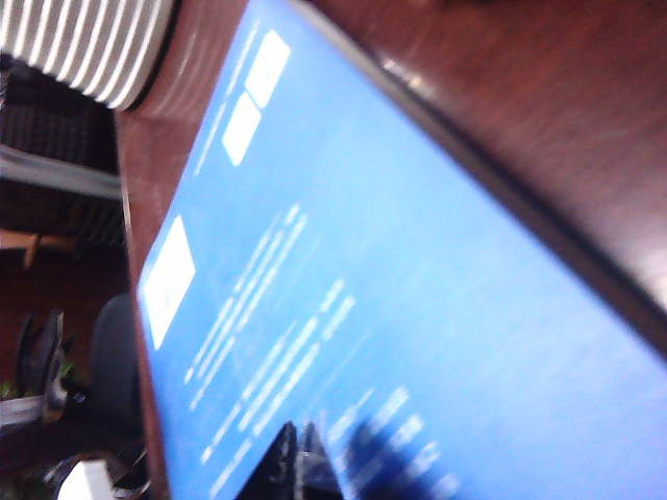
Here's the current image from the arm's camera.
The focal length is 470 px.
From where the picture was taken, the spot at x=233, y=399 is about 16.7 cm away.
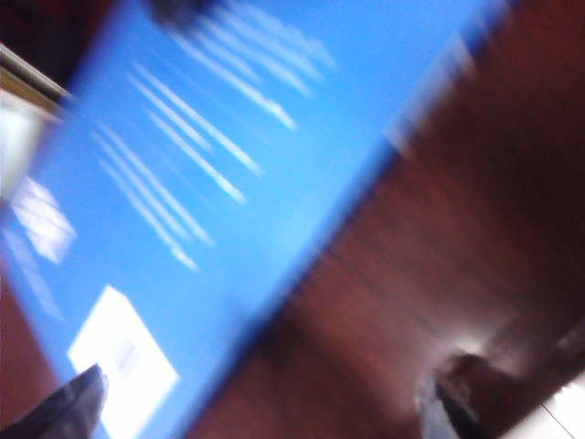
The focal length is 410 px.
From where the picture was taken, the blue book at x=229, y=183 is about 16.8 cm away.
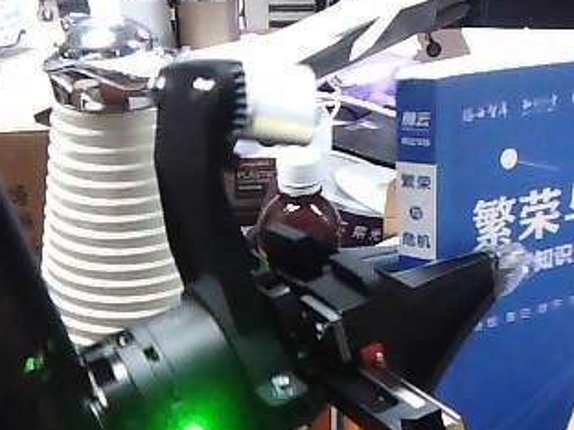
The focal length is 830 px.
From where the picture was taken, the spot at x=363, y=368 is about 25.8 cm away.
